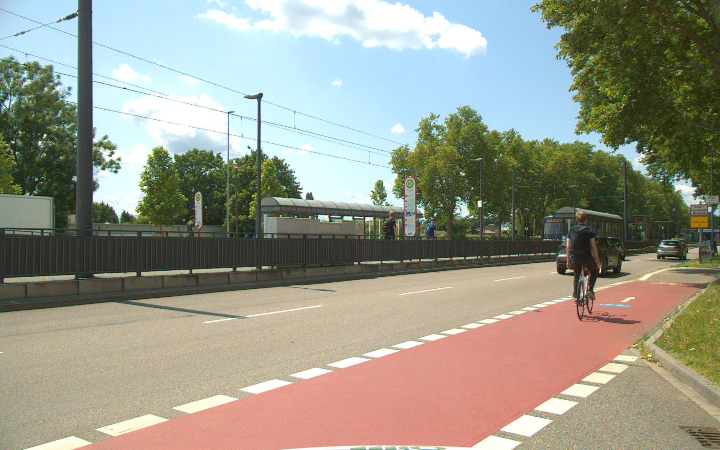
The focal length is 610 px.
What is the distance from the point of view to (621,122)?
2733 cm

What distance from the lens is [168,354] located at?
717 cm

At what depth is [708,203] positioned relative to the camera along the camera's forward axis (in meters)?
34.3

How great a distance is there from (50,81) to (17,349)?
5260 centimetres

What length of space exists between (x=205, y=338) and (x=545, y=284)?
1254cm

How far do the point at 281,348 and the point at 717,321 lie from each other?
686 centimetres

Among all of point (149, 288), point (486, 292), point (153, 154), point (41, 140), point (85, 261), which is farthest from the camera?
point (41, 140)

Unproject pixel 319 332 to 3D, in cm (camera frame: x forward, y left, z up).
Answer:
(887, 68, -155)

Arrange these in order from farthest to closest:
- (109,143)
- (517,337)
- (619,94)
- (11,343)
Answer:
(109,143) > (619,94) > (517,337) > (11,343)

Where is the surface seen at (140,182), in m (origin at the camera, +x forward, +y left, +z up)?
(50.13, 18.62, 3.05)

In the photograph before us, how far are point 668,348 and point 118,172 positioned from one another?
192ft

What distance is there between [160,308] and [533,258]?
2674 cm

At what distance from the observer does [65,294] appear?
11571 mm

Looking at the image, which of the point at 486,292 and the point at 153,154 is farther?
the point at 153,154

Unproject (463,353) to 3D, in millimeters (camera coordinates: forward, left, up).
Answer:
(7510, -1214, -1566)

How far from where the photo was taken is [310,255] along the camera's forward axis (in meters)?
18.1

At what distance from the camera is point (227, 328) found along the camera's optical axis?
9.15 meters

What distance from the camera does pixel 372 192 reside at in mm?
76055

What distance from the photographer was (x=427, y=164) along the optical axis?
76.6 m

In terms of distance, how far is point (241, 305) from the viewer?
38.6ft

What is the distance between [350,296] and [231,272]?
131 inches

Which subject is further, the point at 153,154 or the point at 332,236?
the point at 153,154

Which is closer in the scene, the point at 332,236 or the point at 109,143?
the point at 332,236
